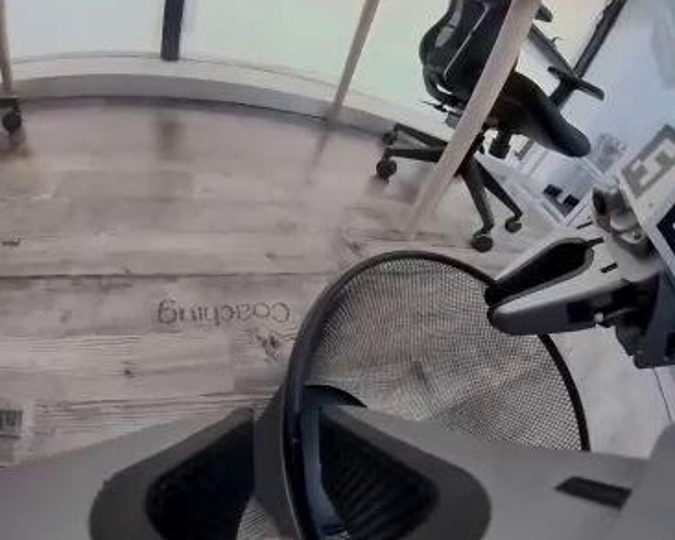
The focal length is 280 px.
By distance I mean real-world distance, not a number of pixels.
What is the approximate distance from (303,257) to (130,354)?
0.345 m

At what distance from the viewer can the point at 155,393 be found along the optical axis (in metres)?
0.281

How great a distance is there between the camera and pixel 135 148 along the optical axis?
553 millimetres

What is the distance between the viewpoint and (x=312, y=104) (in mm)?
1022

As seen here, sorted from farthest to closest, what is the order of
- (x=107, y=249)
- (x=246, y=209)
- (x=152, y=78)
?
(x=152, y=78) > (x=246, y=209) > (x=107, y=249)

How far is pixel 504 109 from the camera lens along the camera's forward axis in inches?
26.10

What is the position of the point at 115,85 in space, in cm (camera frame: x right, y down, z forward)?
(-74.0, -66.0, 67.1)

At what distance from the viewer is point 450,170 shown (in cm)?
60.4

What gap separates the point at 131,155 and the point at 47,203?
239mm

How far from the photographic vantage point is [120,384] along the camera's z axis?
0.874 ft

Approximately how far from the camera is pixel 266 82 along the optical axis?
0.966 metres

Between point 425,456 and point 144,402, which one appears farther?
point 144,402

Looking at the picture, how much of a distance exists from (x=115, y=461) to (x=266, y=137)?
91.3 cm

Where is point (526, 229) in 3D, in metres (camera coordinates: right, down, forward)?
(0.871, -0.184, 1.193)

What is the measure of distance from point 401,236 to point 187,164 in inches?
22.20

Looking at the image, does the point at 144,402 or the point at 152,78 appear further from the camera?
the point at 152,78

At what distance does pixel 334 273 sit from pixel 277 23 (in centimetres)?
118.8

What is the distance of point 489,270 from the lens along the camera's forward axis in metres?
0.820

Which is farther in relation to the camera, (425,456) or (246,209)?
(246,209)

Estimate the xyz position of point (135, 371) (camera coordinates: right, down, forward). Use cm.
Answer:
(-25.3, 13.2, 28.5)

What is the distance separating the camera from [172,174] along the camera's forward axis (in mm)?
541

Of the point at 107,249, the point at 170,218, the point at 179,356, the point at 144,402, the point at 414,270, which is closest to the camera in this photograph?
the point at 414,270

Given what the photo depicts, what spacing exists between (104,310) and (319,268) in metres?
0.376
